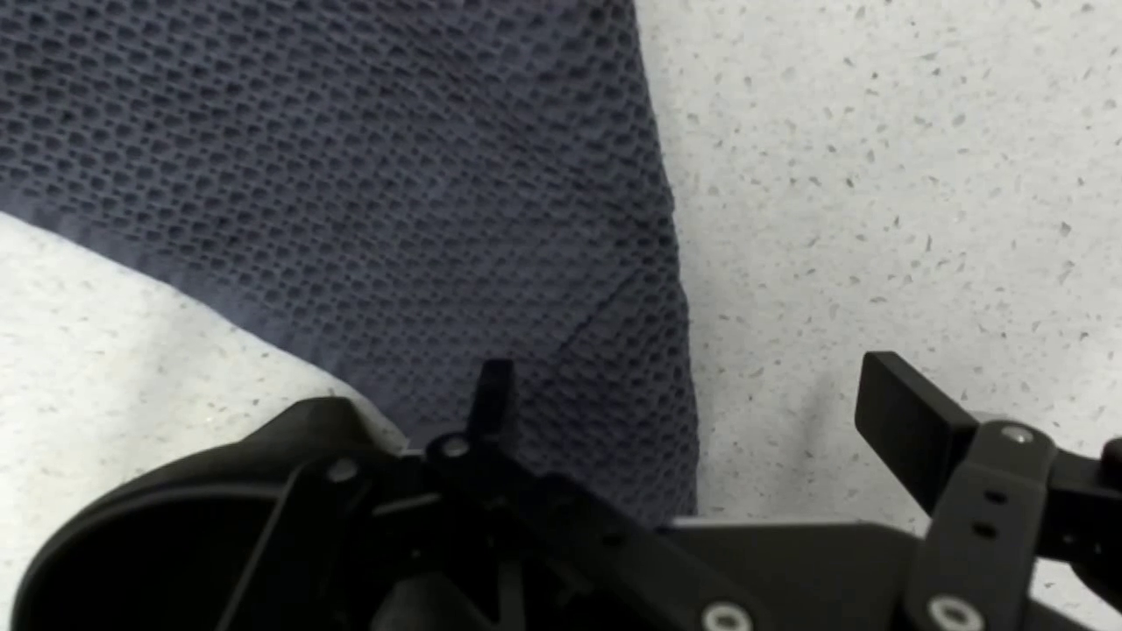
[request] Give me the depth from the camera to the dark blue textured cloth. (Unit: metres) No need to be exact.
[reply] 0.16 m
